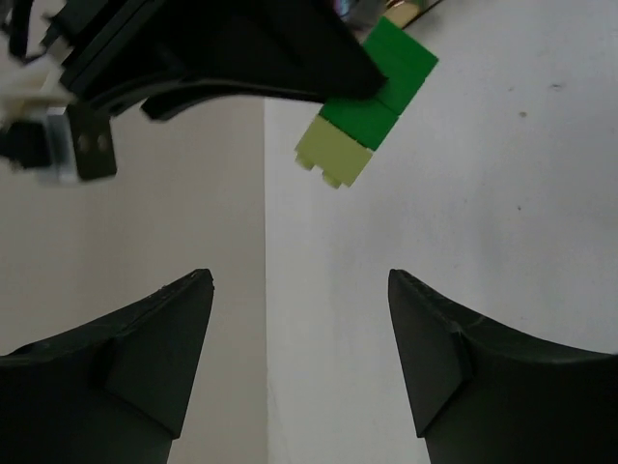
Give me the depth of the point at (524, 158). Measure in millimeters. I'd estimate 278 mm.
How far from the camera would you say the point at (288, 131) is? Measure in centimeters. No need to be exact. Roughly 63 cm from the viewpoint.
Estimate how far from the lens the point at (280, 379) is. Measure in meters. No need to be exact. It's about 0.63 m away.
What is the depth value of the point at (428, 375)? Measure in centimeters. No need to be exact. 10 cm, roughly.
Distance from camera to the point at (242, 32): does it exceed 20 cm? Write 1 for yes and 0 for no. 0
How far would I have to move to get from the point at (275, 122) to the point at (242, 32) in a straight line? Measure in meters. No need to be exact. Close to 0.54 m.
